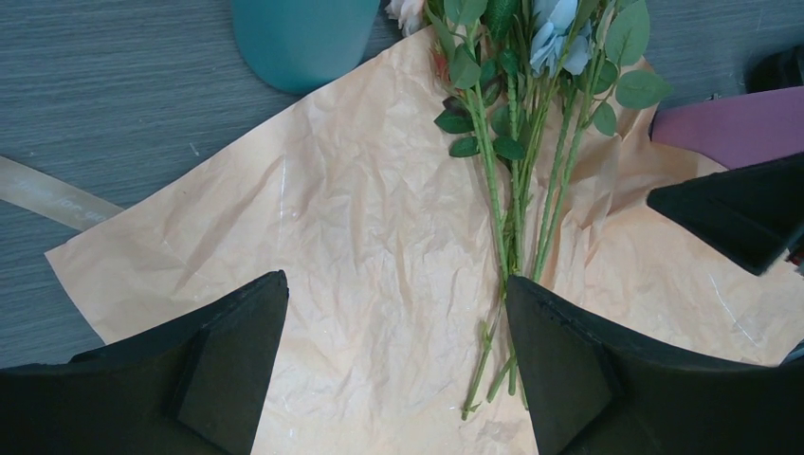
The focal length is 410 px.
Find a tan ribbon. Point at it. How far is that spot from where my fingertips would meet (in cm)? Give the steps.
Where the fingertips would meet: at (393, 279), depth ≈ 14.9 cm
Tan ribbon: at (31, 190), depth ≈ 27.1 cm
Forward = object depth − fingertip depth = 27.1 − 14.9 = 12.2 cm
Right of the fingertips ≈ -24.5 cm
Down from the fingertips ≈ -4.4 cm
Distance = √(forward² + right² + down²) = √(12.2² + (-24.5)² + (-4.4)²) = 27.7 cm
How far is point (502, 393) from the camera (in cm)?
37.8
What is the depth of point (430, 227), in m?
0.354
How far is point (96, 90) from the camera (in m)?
0.285
